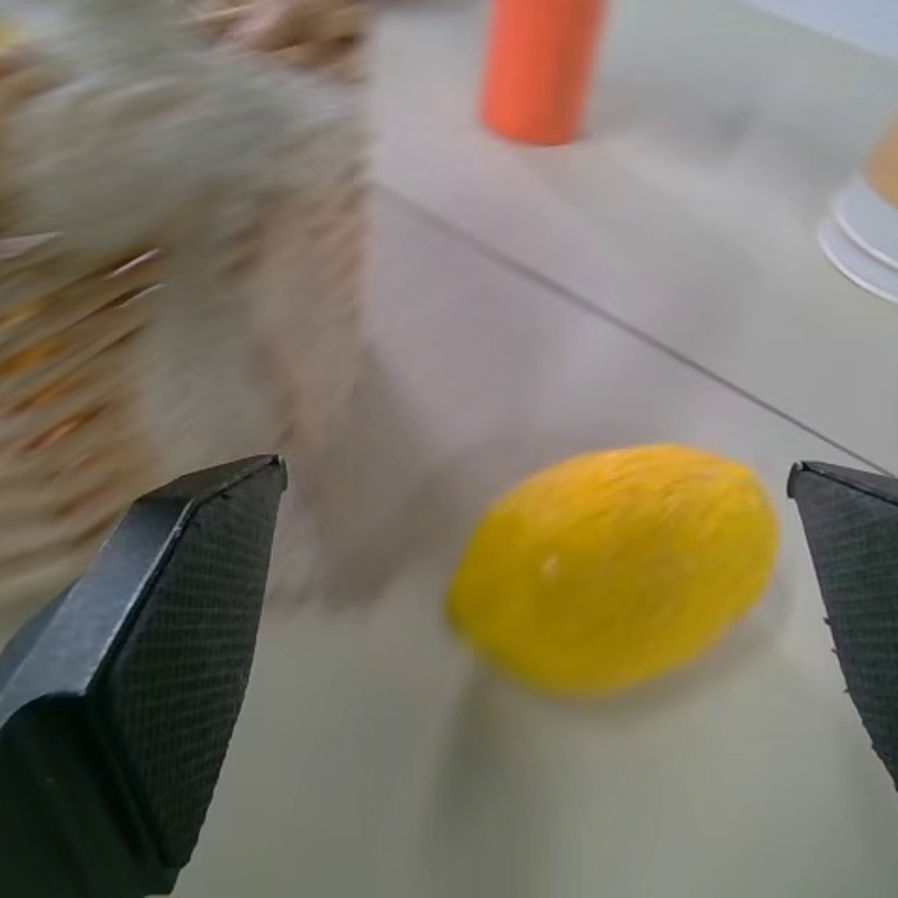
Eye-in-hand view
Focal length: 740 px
Input: How big is the lemon along its longest side?
Output: 2.8 inches
Input: Could you tell me the width of the lemon?
Output: 1.9 inches
